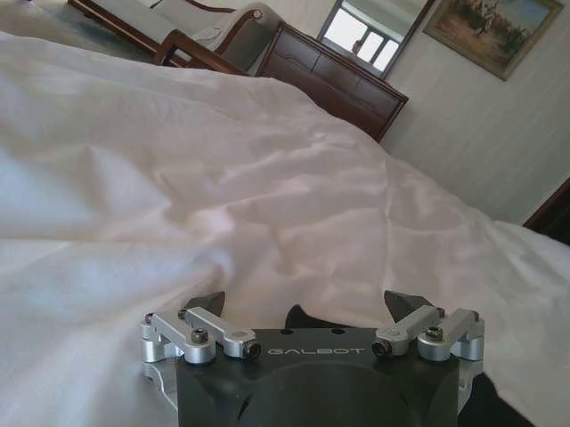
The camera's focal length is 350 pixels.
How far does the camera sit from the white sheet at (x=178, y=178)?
Roughly 13.2 inches.
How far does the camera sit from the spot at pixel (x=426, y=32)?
Roughly 113.1 inches.
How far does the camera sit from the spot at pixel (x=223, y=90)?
Roughly 25.7 inches.
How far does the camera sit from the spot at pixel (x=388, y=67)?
Roughly 117.7 inches.
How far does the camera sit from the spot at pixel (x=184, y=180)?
Roughly 13.3 inches.
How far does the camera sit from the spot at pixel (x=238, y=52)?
Roughly 106.4 inches.
